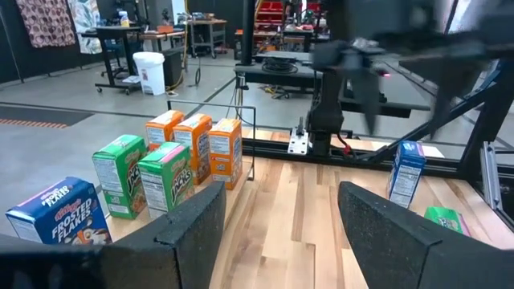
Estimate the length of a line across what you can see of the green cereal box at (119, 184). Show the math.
Real size ≈ 13.2 cm
Endpoints: (119, 137), (119, 217)
Size in the image = 217 − 137 = 80 px
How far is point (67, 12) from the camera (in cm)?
484.5
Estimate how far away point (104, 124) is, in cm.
304.6
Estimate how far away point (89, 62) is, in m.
5.500
